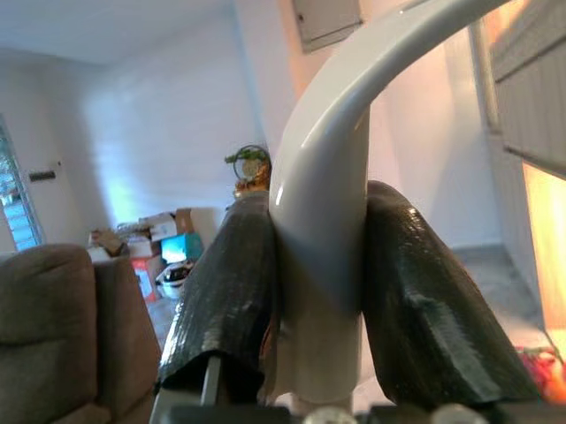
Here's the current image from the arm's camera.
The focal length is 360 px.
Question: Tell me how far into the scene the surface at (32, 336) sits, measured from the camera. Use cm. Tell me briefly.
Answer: About 82.1 centimetres from the camera.

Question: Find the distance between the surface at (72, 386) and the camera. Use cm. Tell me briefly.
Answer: Approximately 81.8 centimetres.

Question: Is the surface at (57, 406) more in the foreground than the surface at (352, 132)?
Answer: No.

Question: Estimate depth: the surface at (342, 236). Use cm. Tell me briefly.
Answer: It's 7.0 centimetres away.

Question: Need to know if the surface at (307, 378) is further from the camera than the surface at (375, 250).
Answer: Yes.

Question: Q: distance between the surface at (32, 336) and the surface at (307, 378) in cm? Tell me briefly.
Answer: 97.7 centimetres

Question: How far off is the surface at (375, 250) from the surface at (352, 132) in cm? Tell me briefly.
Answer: Close to 2.3 centimetres.

